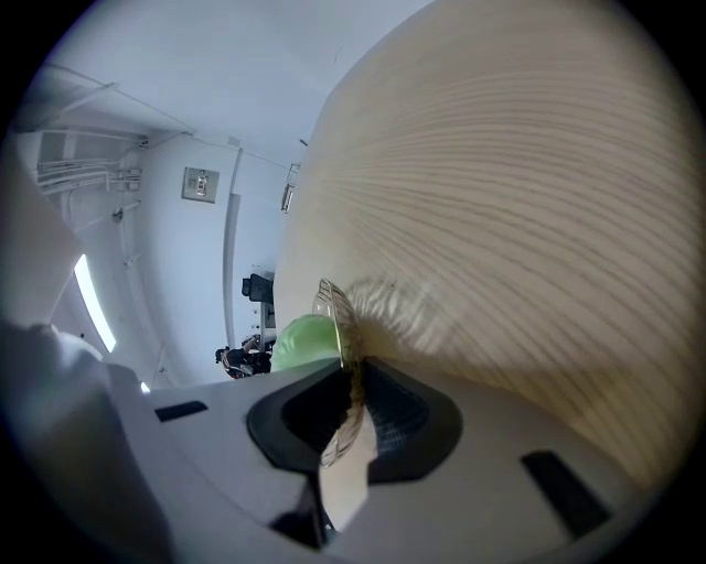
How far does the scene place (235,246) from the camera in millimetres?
2327

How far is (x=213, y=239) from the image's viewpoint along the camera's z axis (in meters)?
2.063

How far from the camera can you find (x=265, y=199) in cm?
218.5

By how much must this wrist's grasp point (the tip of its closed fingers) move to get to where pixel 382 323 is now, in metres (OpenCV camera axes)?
(0.027, -0.020, 0.018)

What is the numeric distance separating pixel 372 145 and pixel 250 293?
3042 millimetres

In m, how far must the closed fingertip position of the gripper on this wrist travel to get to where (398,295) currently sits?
0.056

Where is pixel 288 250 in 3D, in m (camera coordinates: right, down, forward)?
(-0.227, -0.098, 0.527)

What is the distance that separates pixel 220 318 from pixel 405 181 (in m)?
3.877

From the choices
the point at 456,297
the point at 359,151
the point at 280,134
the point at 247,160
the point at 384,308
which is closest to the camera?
the point at 456,297

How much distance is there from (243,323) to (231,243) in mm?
1750

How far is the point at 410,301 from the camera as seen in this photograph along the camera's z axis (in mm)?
104

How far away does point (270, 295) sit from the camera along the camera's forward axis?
8.581 ft

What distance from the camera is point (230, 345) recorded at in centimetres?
317.8

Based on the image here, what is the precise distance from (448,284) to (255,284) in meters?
3.029

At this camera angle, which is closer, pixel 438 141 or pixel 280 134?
pixel 438 141

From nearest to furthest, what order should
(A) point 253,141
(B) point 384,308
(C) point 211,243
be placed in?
(B) point 384,308 → (A) point 253,141 → (C) point 211,243

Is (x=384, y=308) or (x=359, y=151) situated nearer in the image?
(x=384, y=308)

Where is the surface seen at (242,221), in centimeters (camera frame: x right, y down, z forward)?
(-176.6, -89.7, 219.5)

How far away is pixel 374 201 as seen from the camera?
5.84 inches

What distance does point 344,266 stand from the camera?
0.184 metres

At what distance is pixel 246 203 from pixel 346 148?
2648mm

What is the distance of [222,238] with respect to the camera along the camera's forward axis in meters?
2.125

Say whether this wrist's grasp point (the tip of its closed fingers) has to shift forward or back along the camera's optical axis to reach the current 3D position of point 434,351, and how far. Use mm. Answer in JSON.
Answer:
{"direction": "back", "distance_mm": 21}

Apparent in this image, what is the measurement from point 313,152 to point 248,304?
3.323 metres

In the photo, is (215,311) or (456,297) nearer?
(456,297)

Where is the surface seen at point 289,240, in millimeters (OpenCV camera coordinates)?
(-228, -134, 535)

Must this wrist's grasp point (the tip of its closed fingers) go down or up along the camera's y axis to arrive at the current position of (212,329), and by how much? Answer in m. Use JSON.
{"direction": "down", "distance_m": 0.983}
